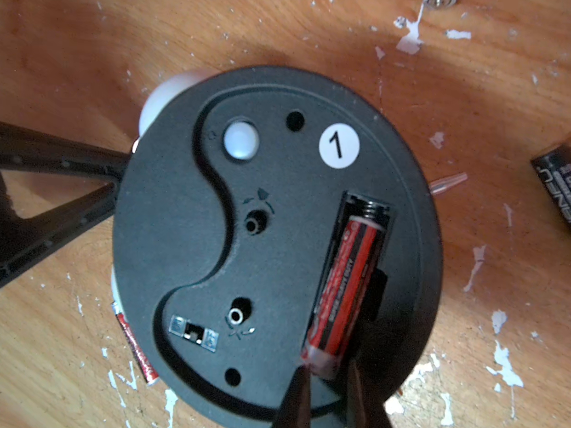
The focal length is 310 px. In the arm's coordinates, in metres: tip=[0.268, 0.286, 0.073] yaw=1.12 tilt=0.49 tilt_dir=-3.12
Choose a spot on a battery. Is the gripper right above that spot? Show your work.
Battery: pixel (347, 279)
Spot straight below the gripper: (336, 376)
Offset right in the picture: about 0.004 m
Offset up in the picture: about 0.029 m
Picture right, in the arm's axes = (cos(yaw), sin(yaw)) = (cos(1.12), sin(1.12)) = (0.436, 0.900)
Picture up, in the arm's axes = (-sin(yaw), cos(yaw)) = (-0.900, 0.436)
Move = offset right * picture right + offset up * picture up = 0.004 * (0.436, 0.900) + 0.029 * (-0.900, 0.436) = (-0.024, 0.016) m
New position = tip + move = (0.268, 0.286) + (-0.024, 0.016) = (0.244, 0.302) m
Length of the move = sqrt((-0.024)^2 + 0.016^2) = 0.029 m
Lined up (within 0.02 m)? 0.029 >= 0.02, so no
